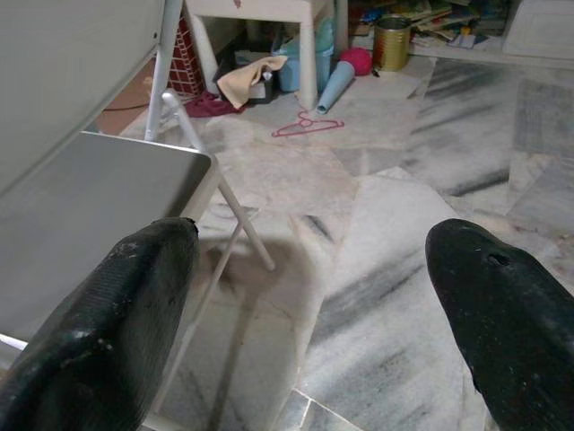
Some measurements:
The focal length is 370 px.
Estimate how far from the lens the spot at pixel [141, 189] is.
About 21.8 inches from the camera.
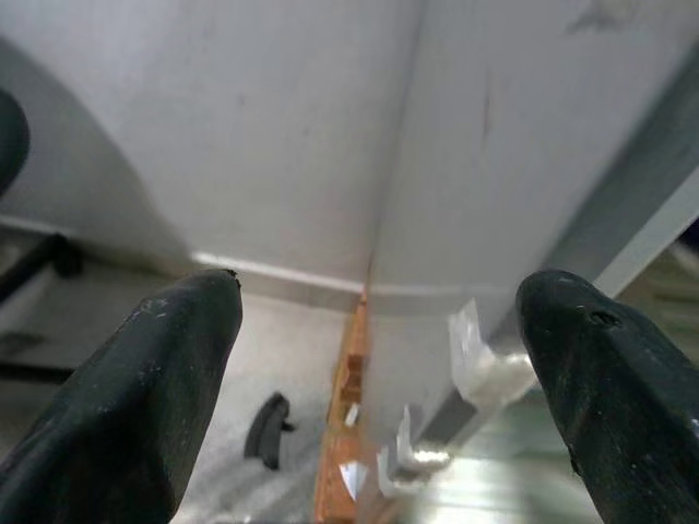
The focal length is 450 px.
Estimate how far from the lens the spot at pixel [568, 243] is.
About 4.5 inches from the camera.
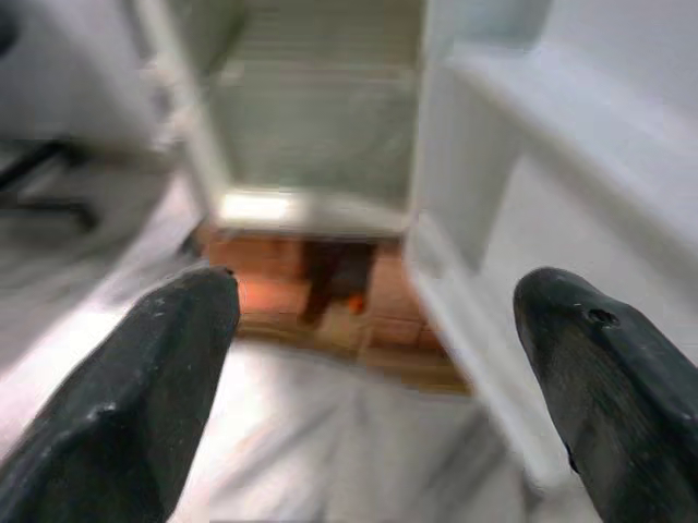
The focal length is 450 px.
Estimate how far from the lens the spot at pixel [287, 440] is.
About 31.2 inches from the camera.
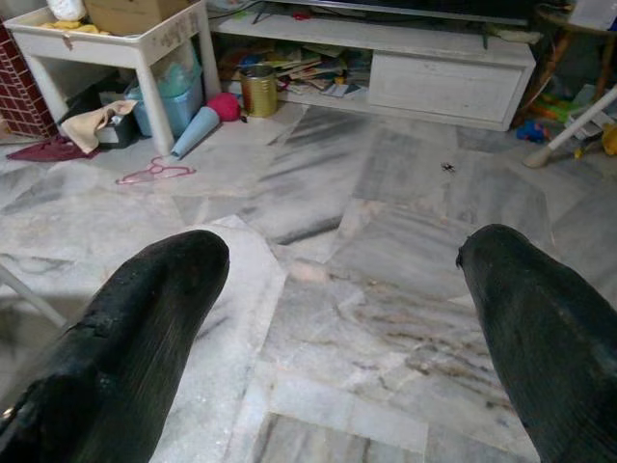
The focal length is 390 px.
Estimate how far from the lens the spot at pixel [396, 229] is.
About 45.0 inches from the camera.
